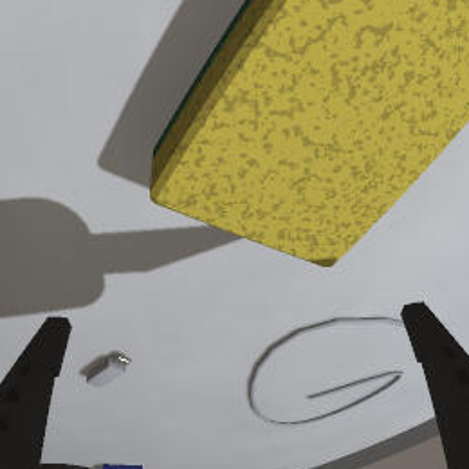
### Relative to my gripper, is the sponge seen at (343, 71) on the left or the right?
right

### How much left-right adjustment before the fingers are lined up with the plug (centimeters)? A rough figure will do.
left: 7cm

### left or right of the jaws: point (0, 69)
left

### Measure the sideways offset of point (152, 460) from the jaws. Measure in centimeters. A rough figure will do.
left: 7cm

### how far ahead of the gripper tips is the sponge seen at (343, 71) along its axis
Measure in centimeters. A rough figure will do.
2cm

